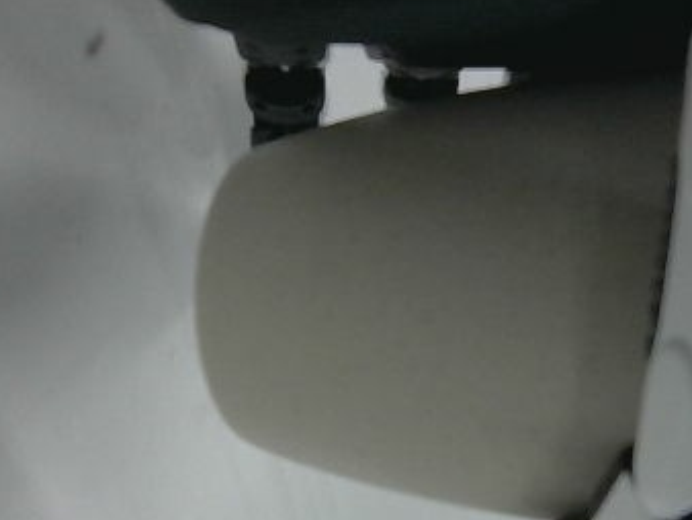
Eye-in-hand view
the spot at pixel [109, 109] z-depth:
0.233 m
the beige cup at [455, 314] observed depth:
0.113 m
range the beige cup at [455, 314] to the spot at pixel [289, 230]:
0.030 m
